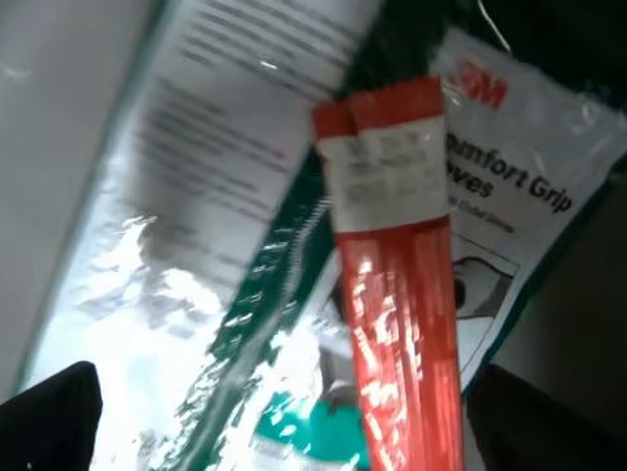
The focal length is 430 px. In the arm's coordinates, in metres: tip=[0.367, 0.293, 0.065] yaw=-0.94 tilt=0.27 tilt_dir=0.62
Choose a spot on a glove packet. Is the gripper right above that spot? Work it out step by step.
Glove packet: pixel (527, 183)
Spot straight below the gripper: (277, 329)
Error right in the image ≈ 0.069 m
Error up in the image ≈ 0.044 m
Image right, in the arm's axes = (cos(yaw), sin(yaw)) = (cos(-0.94), sin(-0.94)) = (0.590, -0.808)
Image up, in the arm's axes = (-sin(yaw), cos(yaw)) = (0.808, 0.590)
Move = error right * image right + error up * image up = 0.069 * (0.590, -0.808) + 0.044 * (0.808, 0.590) = (0.076, -0.030) m
Target = tip + move = (0.367, 0.293) + (0.076, -0.030) = (0.443, 0.263) m
Distance to move = sqrt(0.076^2 + (-0.030)^2) = 0.082 m
Lined up (within 0.02 m)? 0.082 >= 0.02, so no
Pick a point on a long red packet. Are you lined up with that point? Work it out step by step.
Long red packet: pixel (396, 262)
Spot straight below the gripper: (277, 329)
Error right in the image ≈ 0.031 m
Error up in the image ≈ 0.024 m
Image right, in the arm's axes = (cos(yaw), sin(yaw)) = (cos(-0.94), sin(-0.94)) = (0.590, -0.808)
Image up, in the arm's axes = (-sin(yaw), cos(yaw)) = (0.808, 0.590)
Move = error right * image right + error up * image up = 0.031 * (0.590, -0.808) + 0.024 * (0.808, 0.590) = (0.038, -0.011) m
Target = tip + move = (0.367, 0.293) + (0.038, -0.011) = (0.405, 0.282) m
Distance to move = sqrt(0.038^2 + (-0.011)^2) = 0.040 m
Lined up (within 0.02 m)? 0.040 >= 0.02, so no
